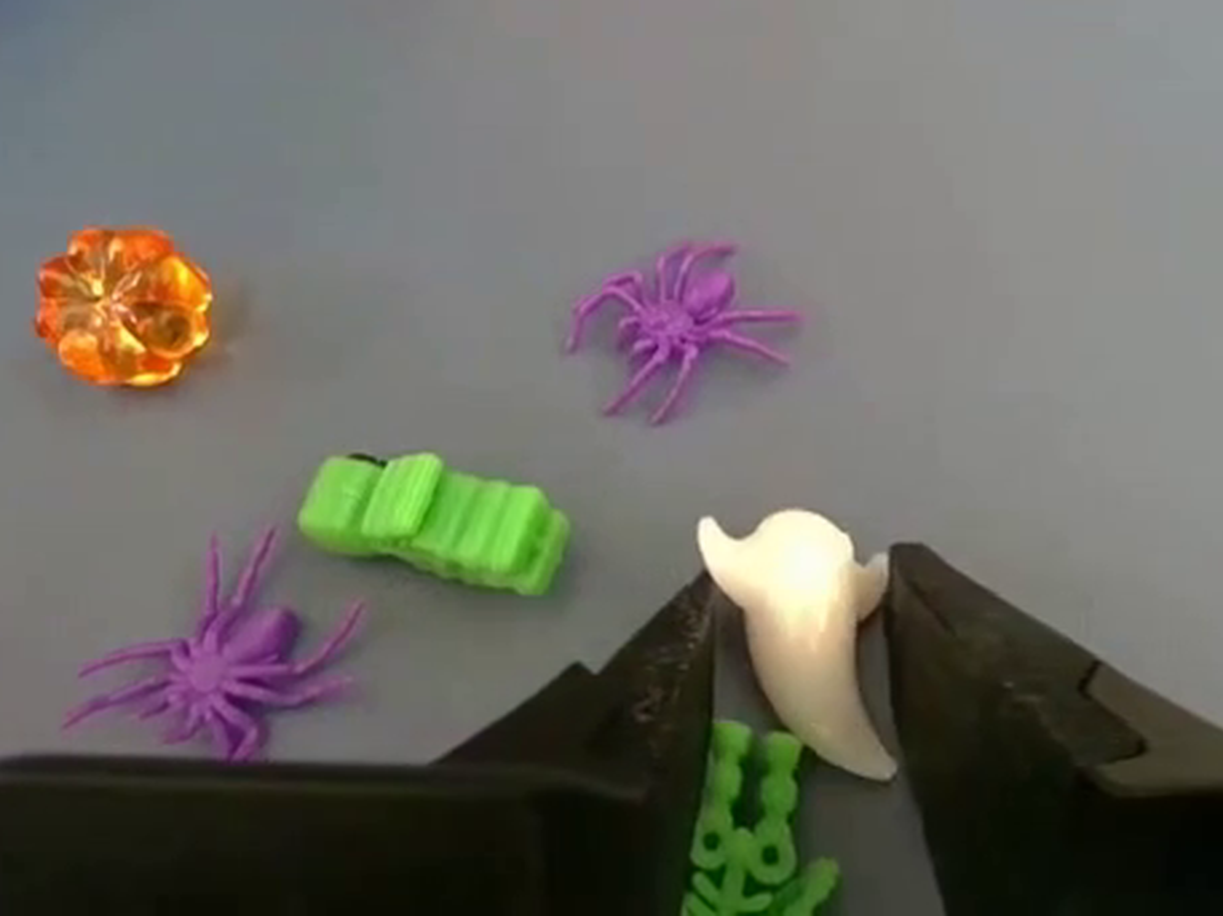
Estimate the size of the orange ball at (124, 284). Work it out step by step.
Real size ~ 2.2 cm
Edges: (119, 385), (128, 230)
Size in pixels = sqrt((128 - 119)**2 + (385 - 230)**2) = 155 px
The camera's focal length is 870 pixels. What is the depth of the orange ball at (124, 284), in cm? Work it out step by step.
Distance = focal length * real size / size in pixels = 870 * 2.2 / 155 = 12.3 cm
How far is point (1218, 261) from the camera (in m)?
0.128
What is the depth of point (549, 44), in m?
0.156
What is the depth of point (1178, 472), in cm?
11.3
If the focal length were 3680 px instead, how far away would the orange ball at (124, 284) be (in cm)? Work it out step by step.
Distance = focal length * real size / size in pixels = 3680 * 2.2 / 155 = 52.2 cm
